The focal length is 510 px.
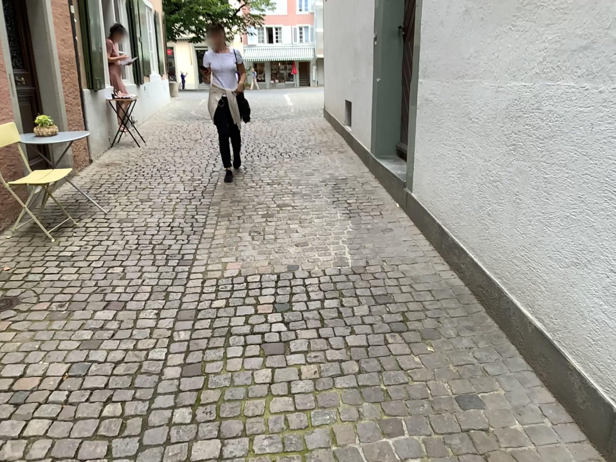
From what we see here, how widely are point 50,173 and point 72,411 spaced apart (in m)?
2.30

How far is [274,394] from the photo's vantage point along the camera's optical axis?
215 cm

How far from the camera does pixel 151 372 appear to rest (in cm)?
235

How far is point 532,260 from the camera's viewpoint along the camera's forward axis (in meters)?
2.19

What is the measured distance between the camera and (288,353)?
7.98 ft

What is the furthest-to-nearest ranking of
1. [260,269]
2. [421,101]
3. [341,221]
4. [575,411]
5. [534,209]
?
[341,221] > [421,101] > [260,269] > [534,209] > [575,411]

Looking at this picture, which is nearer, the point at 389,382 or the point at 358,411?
the point at 358,411

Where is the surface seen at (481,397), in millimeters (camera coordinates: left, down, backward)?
(-717, 666, -2057)

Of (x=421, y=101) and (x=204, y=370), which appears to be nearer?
(x=204, y=370)

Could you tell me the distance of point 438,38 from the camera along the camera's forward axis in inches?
133

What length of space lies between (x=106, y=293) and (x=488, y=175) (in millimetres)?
2281

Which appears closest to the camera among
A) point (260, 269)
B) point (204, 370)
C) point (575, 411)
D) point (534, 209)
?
point (575, 411)

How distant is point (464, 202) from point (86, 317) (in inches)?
87.2

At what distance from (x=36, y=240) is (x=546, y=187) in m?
3.45

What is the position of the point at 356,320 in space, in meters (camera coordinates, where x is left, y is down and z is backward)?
(-0.28, 0.47, -2.71)

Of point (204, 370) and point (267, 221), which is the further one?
point (267, 221)

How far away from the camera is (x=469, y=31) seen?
2.84 m

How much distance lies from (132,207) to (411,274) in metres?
2.75

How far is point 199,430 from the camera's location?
6.46ft

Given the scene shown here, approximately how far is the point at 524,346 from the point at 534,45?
129 cm

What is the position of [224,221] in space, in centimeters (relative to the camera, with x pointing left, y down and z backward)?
(68, -8, -438)

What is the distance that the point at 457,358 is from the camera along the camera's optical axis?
7.65 ft

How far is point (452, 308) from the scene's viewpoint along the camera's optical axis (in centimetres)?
279
